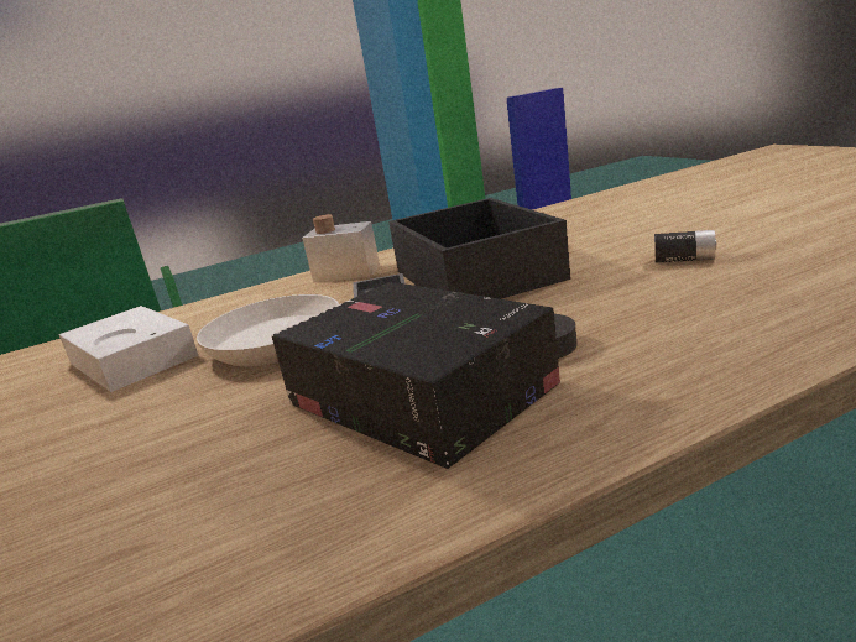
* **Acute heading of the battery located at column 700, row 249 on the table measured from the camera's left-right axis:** 17 deg
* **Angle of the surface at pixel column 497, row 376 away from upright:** 0 deg
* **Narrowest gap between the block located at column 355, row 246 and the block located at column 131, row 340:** 0.163 m
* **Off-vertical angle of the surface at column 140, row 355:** 0 deg
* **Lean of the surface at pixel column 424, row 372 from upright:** 88 deg
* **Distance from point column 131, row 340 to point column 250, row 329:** 0.095 m
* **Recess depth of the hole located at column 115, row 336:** 0.004 m
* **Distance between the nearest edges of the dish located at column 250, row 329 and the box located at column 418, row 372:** 0.049 m
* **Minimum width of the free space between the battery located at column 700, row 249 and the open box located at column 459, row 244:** 0.076 m
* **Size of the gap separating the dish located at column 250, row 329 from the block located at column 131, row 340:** 0.008 m
